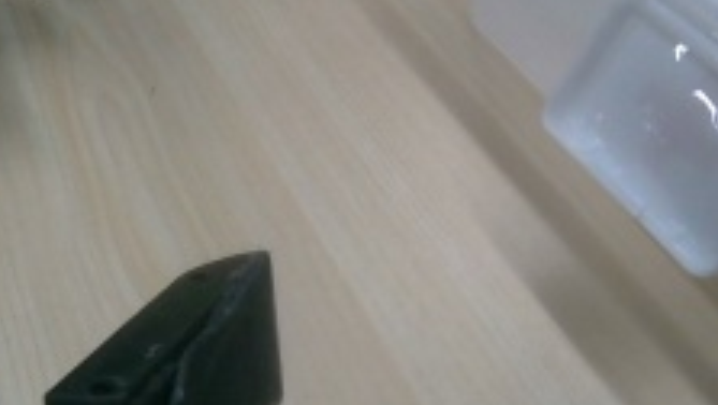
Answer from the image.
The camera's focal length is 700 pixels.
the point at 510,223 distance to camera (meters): 0.240
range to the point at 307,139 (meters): 0.277
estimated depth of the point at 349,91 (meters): 0.289
